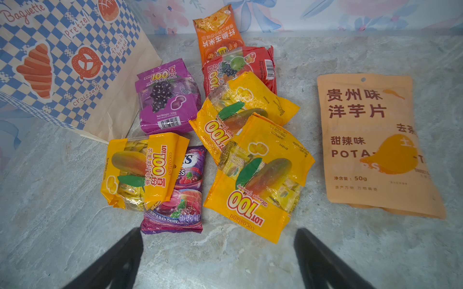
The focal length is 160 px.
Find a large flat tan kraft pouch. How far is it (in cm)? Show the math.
Position in the image: (370, 140)
Edges: (375, 74), (386, 211)
Size in the image = sqrt((386 - 375)**2 + (211 - 74)**2) = 137 px
Real size ~ 26.2 cm
Depth = focal length * real size / size in the image = 160 * 26.2 / 137 = 30.6 cm
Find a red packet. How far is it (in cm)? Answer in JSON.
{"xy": [240, 64], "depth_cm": 36.8}
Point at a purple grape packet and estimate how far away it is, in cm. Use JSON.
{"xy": [167, 100], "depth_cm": 36.8}
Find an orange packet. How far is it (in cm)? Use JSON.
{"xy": [217, 32], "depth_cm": 43.5}
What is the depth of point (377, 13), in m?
0.396
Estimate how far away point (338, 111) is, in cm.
31.8
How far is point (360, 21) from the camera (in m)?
0.413
